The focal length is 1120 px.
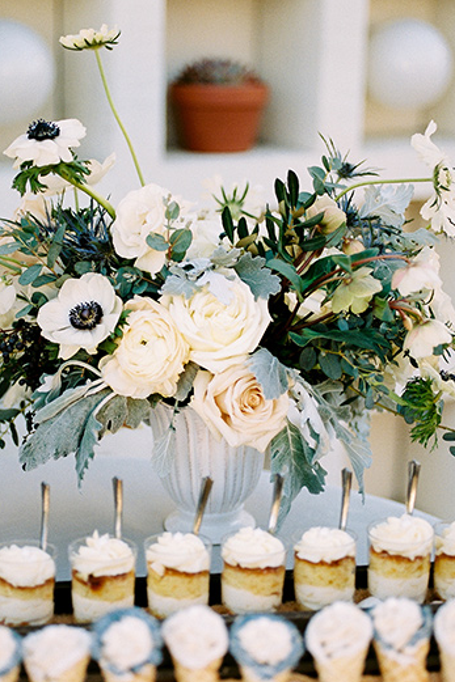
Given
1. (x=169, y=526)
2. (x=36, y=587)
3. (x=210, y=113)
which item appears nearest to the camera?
(x=36, y=587)

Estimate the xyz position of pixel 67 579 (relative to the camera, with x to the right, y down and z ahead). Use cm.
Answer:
(-19, 29, 133)

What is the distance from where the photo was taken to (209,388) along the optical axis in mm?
1137

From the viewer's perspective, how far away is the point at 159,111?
2.11 metres

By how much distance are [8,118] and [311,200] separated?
1.01 meters

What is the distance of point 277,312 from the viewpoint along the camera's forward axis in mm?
1207

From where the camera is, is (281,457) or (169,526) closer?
(281,457)

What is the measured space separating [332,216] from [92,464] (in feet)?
2.33

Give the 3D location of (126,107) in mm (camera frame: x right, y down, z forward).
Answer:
(-186, -430, 2066)

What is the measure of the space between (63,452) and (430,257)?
453 mm

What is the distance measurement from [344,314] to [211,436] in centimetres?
22

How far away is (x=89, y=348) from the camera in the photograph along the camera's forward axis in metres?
1.12

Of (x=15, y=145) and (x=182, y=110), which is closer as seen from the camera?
(x=15, y=145)

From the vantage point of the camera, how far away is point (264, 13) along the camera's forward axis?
8.00 ft

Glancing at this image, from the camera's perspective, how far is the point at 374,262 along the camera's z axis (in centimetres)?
116

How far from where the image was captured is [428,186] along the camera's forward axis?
2.52 metres

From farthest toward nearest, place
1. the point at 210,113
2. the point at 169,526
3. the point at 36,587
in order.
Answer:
the point at 210,113, the point at 169,526, the point at 36,587

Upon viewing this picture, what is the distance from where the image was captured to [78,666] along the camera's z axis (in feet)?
2.84

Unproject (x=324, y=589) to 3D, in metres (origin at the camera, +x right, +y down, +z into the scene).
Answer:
(0.10, 0.25, 1.09)

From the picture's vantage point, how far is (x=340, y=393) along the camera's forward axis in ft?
4.01

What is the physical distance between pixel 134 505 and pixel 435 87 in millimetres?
1272

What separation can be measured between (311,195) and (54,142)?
0.27m

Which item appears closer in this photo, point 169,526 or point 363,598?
point 363,598
